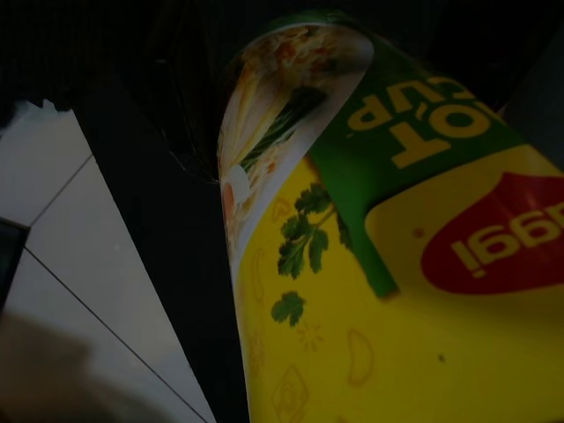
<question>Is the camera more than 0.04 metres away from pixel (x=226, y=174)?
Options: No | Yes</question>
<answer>Yes</answer>
